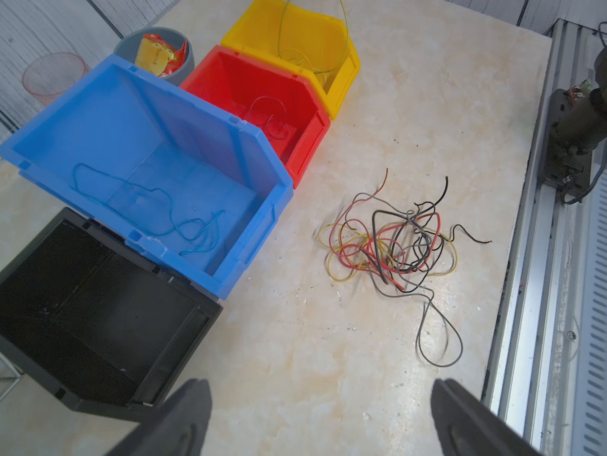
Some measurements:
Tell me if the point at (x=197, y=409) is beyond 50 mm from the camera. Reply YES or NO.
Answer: YES
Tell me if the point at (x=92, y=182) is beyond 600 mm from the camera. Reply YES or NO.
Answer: NO
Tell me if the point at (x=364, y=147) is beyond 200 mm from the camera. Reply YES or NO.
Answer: YES
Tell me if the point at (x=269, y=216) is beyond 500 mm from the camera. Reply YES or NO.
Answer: NO
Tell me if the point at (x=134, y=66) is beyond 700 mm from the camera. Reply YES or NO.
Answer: NO
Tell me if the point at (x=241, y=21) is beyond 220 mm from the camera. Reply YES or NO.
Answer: YES
